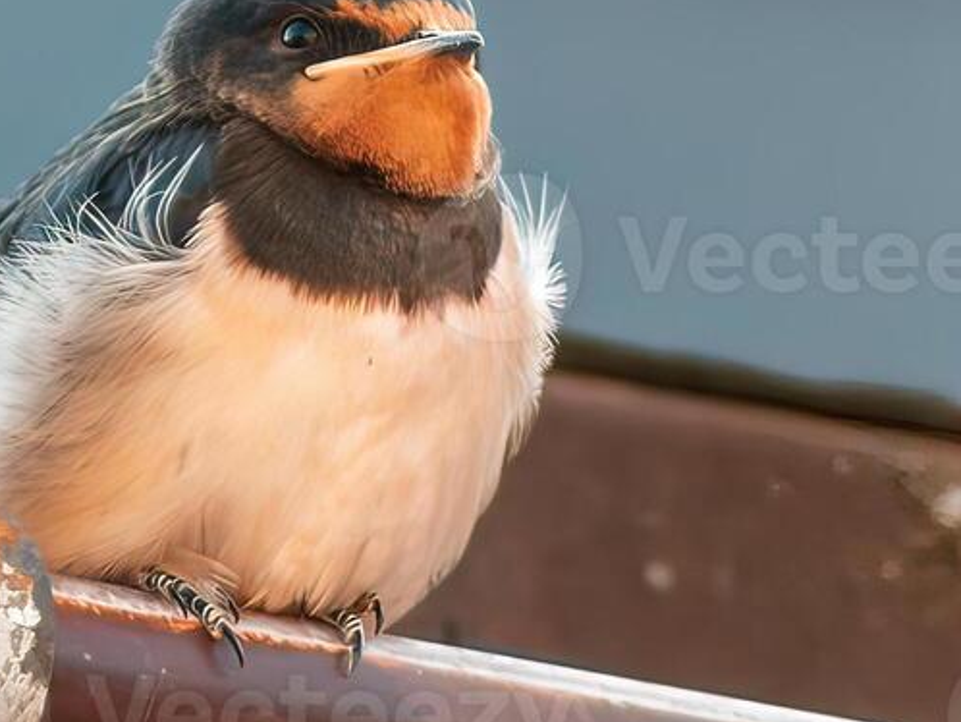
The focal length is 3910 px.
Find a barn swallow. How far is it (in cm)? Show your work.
Pixel: (247, 307)
Endpoints: (39, 545), (479, 35)
Apparent span = √((479 - 39)² + (545 - 35)²) = 674 px
Actual span ≈ 7.0 cm
Distance = focal length · actual span / apparent span = 3910 · 7.0 / 674 = 40.6 cm
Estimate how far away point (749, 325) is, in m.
0.523
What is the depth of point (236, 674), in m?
0.286
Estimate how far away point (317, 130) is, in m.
0.407
